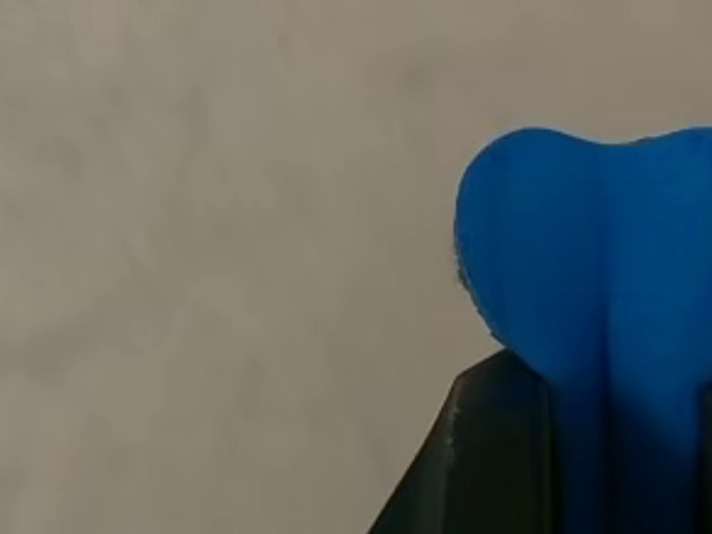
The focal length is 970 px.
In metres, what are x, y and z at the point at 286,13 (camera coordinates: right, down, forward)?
(-0.011, -0.043, 0.165)

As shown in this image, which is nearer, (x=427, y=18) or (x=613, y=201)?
(x=613, y=201)

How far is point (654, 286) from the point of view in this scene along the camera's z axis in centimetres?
8.5

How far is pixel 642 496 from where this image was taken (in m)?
0.082

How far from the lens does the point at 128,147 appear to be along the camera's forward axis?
16.5 centimetres

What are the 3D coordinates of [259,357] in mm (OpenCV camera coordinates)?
(-14, 14, 150)

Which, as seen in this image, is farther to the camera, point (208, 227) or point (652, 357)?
point (208, 227)

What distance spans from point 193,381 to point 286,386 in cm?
1.4

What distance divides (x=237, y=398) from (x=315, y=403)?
0.012 metres

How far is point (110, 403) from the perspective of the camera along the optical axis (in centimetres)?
15.2

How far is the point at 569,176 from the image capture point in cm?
9.1

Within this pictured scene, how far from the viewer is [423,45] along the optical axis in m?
0.158

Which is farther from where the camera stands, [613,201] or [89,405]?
[89,405]

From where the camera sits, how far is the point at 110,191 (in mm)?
164

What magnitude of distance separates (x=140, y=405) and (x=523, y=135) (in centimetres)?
8.3

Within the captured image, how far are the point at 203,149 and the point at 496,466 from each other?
0.104m

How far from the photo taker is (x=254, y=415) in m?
0.147

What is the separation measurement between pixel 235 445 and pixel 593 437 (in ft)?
0.247

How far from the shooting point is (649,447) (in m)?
0.081

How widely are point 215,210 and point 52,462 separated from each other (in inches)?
1.77

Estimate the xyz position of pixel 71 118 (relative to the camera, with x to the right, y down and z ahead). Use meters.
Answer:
(-0.047, -0.025, 0.169)
